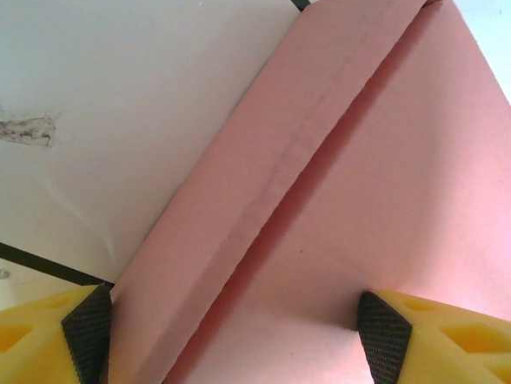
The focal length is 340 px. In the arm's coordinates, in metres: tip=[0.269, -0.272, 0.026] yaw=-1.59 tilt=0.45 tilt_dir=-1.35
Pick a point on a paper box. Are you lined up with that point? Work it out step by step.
Paper box: at (355, 175)
Where the gripper would land: (236, 302)
Error right in the picture ≈ 0.021 m
Error up in the picture ≈ 0.038 m
Picture right, in the arm's axes = (cos(yaw), sin(yaw)) = (cos(-1.59), sin(-1.59)) = (-0.019, -1.000)
Picture up, in the arm's axes = (-sin(yaw), cos(yaw)) = (1.000, -0.019)
Move = error right × picture right + error up × picture up = 0.021 × (-0.019, -1.000) + 0.038 × (1.000, -0.019) = (0.038, -0.022) m
Goal = tip + move = (0.269, -0.272) + (0.038, -0.022) = (0.307, -0.294) m
Length of the move = √(0.038² + (-0.022)²) = 0.044 m
Lined up (within 0.02 m)? 0.044 ≥ 0.02, so no
